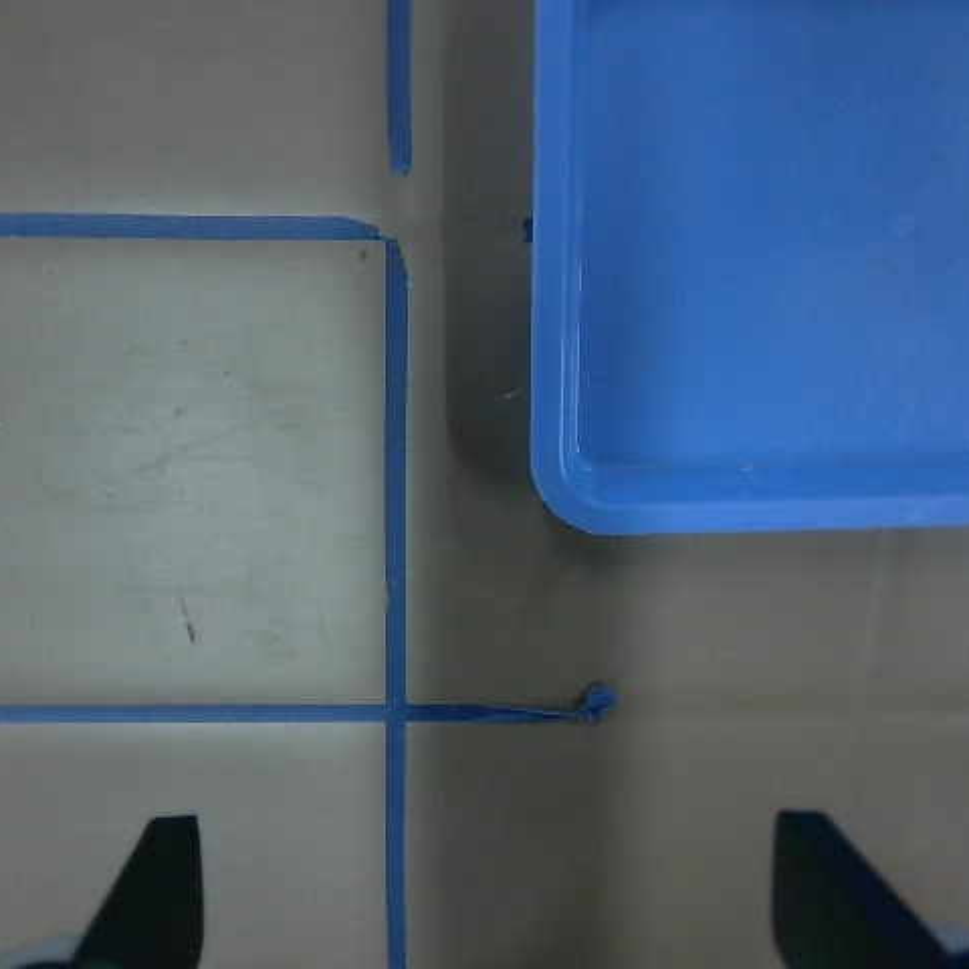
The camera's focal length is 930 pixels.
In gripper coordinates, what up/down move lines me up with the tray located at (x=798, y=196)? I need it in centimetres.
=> 15.8 up
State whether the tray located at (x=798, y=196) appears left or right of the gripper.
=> right
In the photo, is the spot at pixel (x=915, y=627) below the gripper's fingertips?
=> no
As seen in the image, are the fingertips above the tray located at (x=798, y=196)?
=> no
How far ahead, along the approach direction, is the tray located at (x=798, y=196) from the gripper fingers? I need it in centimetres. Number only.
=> 26.4
